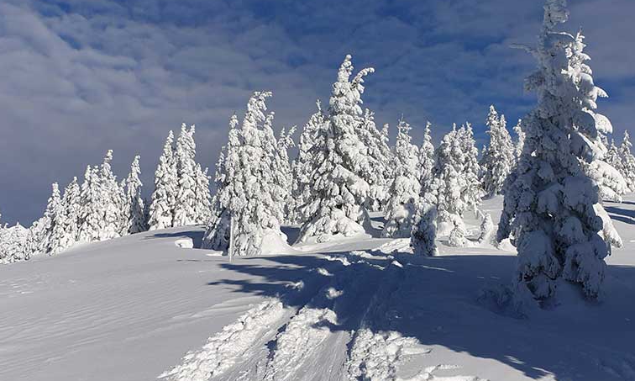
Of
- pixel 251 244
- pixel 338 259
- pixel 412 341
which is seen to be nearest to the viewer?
pixel 412 341

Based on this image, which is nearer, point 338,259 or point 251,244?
point 338,259

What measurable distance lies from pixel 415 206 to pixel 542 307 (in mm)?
20032

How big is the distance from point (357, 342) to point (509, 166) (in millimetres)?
77150

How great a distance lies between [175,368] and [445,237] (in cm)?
3820

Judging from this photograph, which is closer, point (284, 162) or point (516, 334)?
point (516, 334)

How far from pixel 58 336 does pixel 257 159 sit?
23958mm

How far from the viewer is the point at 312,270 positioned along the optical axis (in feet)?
64.8

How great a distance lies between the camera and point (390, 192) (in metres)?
43.2

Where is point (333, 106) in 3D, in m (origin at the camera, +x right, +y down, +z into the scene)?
(1.26, -6.63, 35.44)

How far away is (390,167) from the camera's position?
69.4 meters

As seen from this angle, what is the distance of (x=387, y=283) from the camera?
16.0 meters

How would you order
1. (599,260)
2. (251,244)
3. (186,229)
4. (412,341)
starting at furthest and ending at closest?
(186,229) → (251,244) → (599,260) → (412,341)

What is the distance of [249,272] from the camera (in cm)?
2111

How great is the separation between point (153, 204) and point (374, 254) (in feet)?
154

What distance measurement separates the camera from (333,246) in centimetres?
3050

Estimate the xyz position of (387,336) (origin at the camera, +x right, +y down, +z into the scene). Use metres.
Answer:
(1.57, 3.29, 10.40)

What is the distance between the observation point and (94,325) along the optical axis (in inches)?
560

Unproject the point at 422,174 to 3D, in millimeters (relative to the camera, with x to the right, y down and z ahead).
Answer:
(11413, -1760, 49482)

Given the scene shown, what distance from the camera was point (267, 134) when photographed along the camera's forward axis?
1732 inches

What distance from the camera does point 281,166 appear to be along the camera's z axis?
232ft

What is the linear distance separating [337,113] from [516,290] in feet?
79.3

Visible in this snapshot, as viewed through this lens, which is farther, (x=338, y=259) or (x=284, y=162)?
(x=284, y=162)
